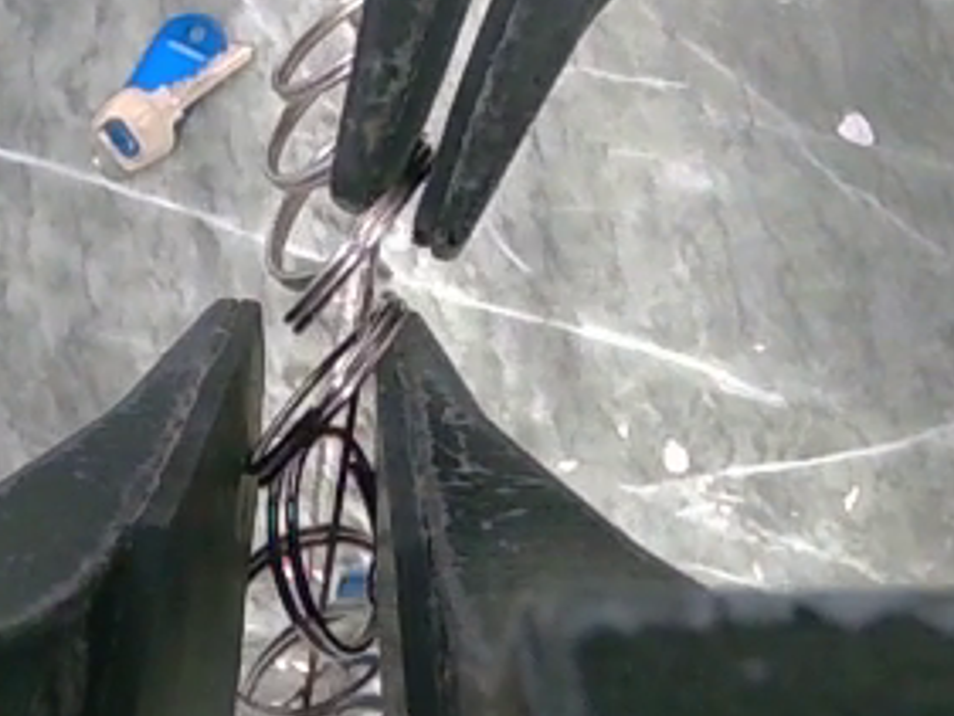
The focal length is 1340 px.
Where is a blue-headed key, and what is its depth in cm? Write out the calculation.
Pixel: (191, 59)
Edge pixels: (110, 155), (220, 26)
Apparent span = √((220 − 110)² + (155 − 26)²) = 170 px
Real span ≈ 5.2 cm
Depth = focal length × real span ÷ apparent span = 1340 × 5.2 ÷ 170 = 41.0 cm
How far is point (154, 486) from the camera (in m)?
0.093
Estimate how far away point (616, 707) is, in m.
0.032
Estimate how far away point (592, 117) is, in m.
0.388
